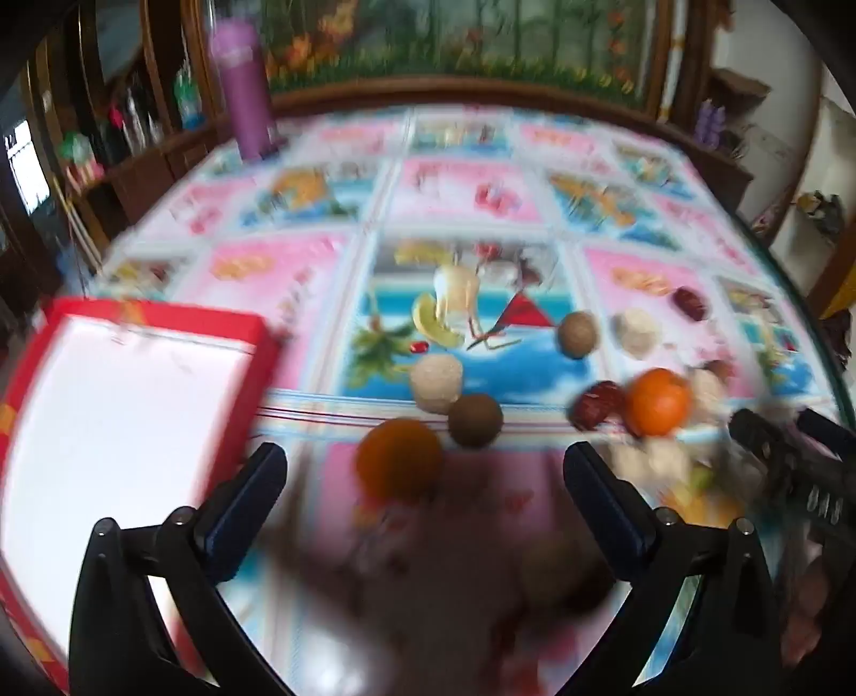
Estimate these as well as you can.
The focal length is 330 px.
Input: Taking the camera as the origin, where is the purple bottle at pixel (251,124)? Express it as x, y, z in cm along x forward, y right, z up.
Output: (30.7, -22.5, 29.8)
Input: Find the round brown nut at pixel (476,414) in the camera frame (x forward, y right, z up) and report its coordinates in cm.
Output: (11.6, 1.9, -2.2)
